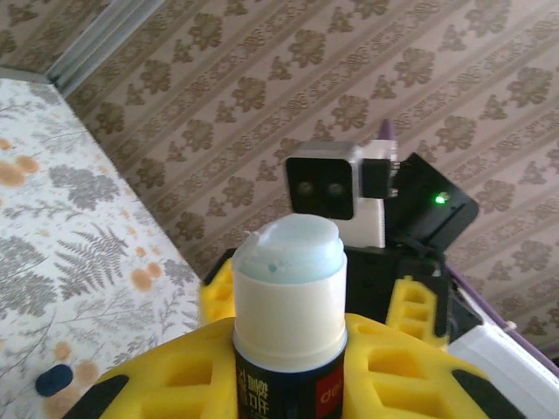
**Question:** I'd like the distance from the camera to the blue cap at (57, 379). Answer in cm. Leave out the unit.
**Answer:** 34.8

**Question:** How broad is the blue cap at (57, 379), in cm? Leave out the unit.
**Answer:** 2.3

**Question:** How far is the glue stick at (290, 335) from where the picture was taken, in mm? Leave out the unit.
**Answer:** 62

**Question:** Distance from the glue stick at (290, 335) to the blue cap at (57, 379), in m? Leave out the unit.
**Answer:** 0.400

